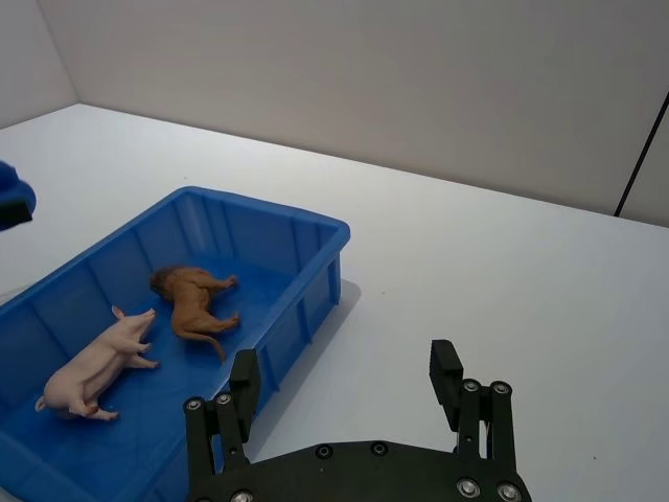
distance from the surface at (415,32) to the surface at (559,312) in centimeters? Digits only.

32.0

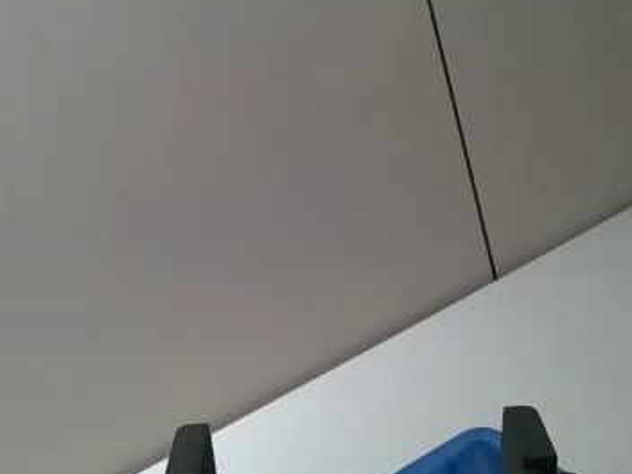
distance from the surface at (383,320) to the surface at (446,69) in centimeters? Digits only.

22.1

